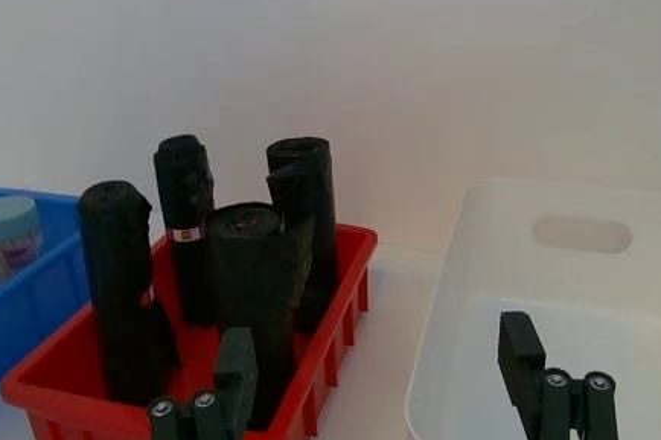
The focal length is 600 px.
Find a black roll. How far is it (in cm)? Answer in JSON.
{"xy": [137, 341], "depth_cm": 39.5}
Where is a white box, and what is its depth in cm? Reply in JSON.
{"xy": [641, 288], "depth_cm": 49.0}
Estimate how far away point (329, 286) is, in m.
0.468
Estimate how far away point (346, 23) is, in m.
0.553
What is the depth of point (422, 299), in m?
0.542
